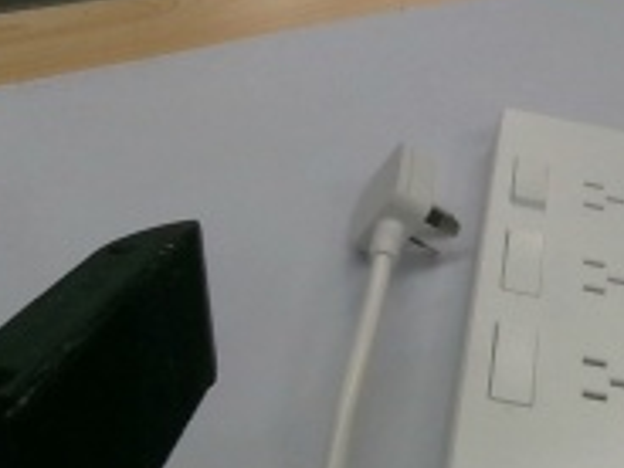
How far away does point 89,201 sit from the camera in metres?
0.312

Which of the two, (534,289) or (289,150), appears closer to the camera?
(534,289)

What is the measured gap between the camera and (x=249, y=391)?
25.2cm

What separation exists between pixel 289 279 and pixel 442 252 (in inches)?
2.42

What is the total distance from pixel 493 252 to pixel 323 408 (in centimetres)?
8.0

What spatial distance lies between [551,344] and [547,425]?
0.030 m

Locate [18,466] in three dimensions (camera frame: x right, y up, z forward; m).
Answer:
(-0.024, -0.019, 0.067)

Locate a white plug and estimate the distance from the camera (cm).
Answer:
(405, 198), 26.6 cm

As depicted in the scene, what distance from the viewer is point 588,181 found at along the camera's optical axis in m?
0.289

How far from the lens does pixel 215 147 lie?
0.336 m

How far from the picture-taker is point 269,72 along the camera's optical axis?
14.83 inches

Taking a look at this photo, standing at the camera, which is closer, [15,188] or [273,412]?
[273,412]

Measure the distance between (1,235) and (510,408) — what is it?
0.198 m

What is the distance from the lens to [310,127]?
1.142 feet

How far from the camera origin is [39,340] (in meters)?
0.075

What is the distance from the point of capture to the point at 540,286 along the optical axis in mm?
251

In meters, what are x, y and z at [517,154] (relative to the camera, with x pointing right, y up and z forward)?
(0.086, 0.033, 0.299)

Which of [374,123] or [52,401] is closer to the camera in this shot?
[52,401]
